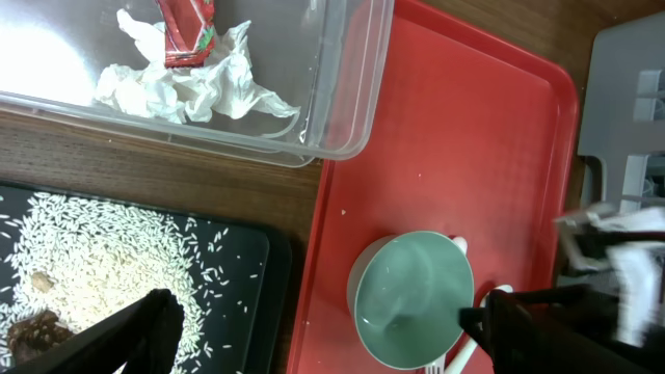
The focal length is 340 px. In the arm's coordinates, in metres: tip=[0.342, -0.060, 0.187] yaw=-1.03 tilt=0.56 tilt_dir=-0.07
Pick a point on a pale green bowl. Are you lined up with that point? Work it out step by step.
Pale green bowl: at (409, 290)
Where the gripper would land: (250, 227)
Error right in the image ≈ 0.154 m
Error up in the image ≈ -0.068 m
Image right, in the arm's axes = (cos(yaw), sin(yaw)) = (cos(-1.03), sin(-1.03)) = (0.515, -0.857)
Image up, in the arm's axes = (-sin(yaw), cos(yaw)) = (0.857, 0.515)
Move = error right × image right + error up × image up = 0.154 × (0.515, -0.857) + (-0.068) × (0.857, 0.515) = (0.021, -0.167) m
Target = tip + move = (0.342, -0.060) + (0.021, -0.167) = (0.363, -0.227) m
Length of the move = √(0.021² + (-0.167)²) = 0.168 m
Lined up (within 0.02 m)? 0.168 ≥ 0.02, so no
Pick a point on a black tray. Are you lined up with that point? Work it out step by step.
Black tray: at (245, 330)
Where the gripper would land: (250, 227)
Error right in the image ≈ -0.003 m
Error up in the image ≈ -0.087 m
Image right, in the arm's axes = (cos(yaw), sin(yaw)) = (cos(-1.03), sin(-1.03)) = (0.515, -0.857)
Image up, in the arm's axes = (-sin(yaw), cos(yaw)) = (0.857, 0.515)
Move = error right × image right + error up × image up = -0.003 × (0.515, -0.857) + (-0.087) × (0.857, 0.515) = (-0.076, -0.042) m
Target = tip + move = (0.342, -0.060) + (-0.076, -0.042) = (0.266, -0.102) m
Length of the move = √((-0.076)² + (-0.042)²) = 0.087 m
Lined up (within 0.02 m)? 0.087 ≥ 0.02, so no
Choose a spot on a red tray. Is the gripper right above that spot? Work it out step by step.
Red tray: at (458, 171)
Where the gripper would land: (250, 227)
Error right in the image ≈ 0.213 m
Error up in the image ≈ 0.051 m
Image right, in the arm's axes = (cos(yaw), sin(yaw)) = (cos(-1.03), sin(-1.03)) = (0.515, -0.857)
Image up, in the arm's axes = (-sin(yaw), cos(yaw)) = (0.857, 0.515)
Move = error right × image right + error up × image up = 0.213 × (0.515, -0.857) + 0.051 × (0.857, 0.515) = (0.153, -0.156) m
Target = tip + move = (0.342, -0.060) + (0.153, -0.156) = (0.495, -0.216) m
Length of the move = √(0.153² + (-0.156)²) = 0.219 m
Lined up (within 0.02 m)? 0.219 ≥ 0.02, so no
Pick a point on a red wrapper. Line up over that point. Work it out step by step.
Red wrapper: at (200, 43)
Where the gripper would land: (250, 227)
Error right in the image ≈ -0.039 m
Error up in the image ≈ 0.124 m
Image right, in the arm's axes = (cos(yaw), sin(yaw)) = (cos(-1.03), sin(-1.03)) = (0.515, -0.857)
Image up, in the arm's axes = (-sin(yaw), cos(yaw)) = (0.857, 0.515)
Move = error right × image right + error up × image up = -0.039 × (0.515, -0.857) + 0.124 × (0.857, 0.515) = (0.086, 0.097) m
Target = tip + move = (0.342, -0.060) + (0.086, 0.097) = (0.428, 0.037) m
Length of the move = √(0.086² + 0.097²) = 0.130 m
Lined up already (within 0.02 m)? 0.130 ≥ 0.02, so no
